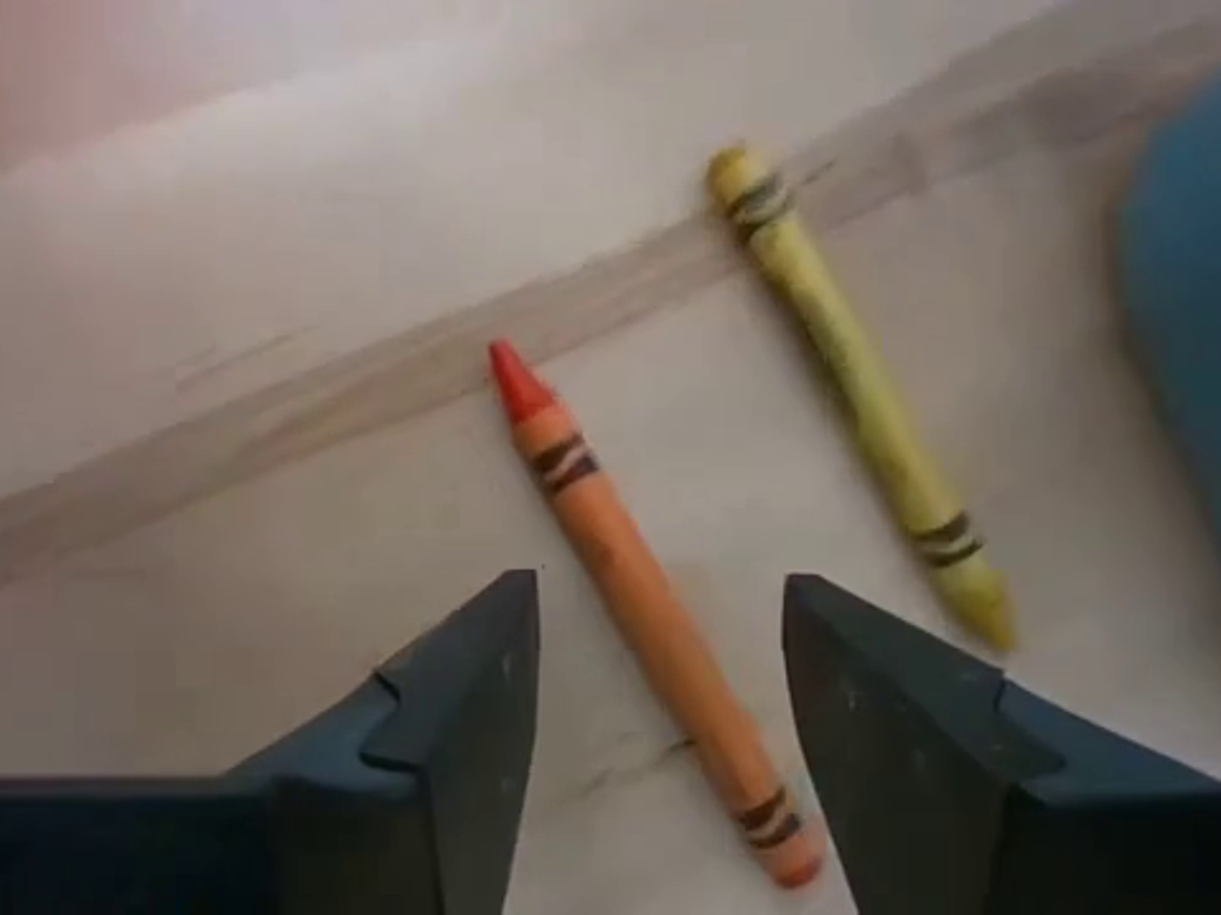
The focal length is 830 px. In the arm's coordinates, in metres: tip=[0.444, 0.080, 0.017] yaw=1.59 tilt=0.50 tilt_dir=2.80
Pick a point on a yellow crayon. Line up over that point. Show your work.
Yellow crayon: at (858, 400)
Spot straight below the gripper: (638, 603)
Offset right in the picture ≈ 0.037 m
Offset up in the picture ≈ 0.032 m
Picture right, in the arm's axes = (cos(yaw), sin(yaw)) = (cos(1.59), sin(1.59)) = (-0.019, 1.000)
Picture up, in the arm's axes = (-sin(yaw), cos(yaw)) = (-1.000, -0.019)
Move = offset right * picture right + offset up * picture up = 0.037 * (-0.019, 1.000) + 0.032 * (-1.000, -0.019) = (-0.033, 0.036) m
Goal = tip + move = (0.444, 0.080) + (-0.033, 0.036) = (0.411, 0.116) m
Length of the move = sqrt((-0.033)^2 + 0.036^2) = 0.049 m
Lined up already (within 0.02 m)? 0.049 >= 0.02, so no
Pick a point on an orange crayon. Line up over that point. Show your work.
Orange crayon: at (609, 540)
Spot straight below the gripper: (638, 603)
Offset right in the picture ≈ -0.005 m
Offset up in the picture ≈ 0.009 m
Picture right, in the arm's axes = (cos(yaw), sin(yaw)) = (cos(1.59), sin(1.59)) = (-0.019, 1.000)
Picture up, in the arm's axes = (-sin(yaw), cos(yaw)) = (-1.000, -0.019)
Move = offset right * picture right + offset up * picture up = -0.005 * (-0.019, 1.000) + 0.009 * (-1.000, -0.019) = (-0.009, -0.005) m
Goal = tip + move = (0.444, 0.080) + (-0.009, -0.005) = (0.435, 0.075) m
Length of the move = sqrt((-0.009)^2 + (-0.005)^2) = 0.010 m
Lined up already (within 0.02 m)? 0.010 < 0.02, so yes
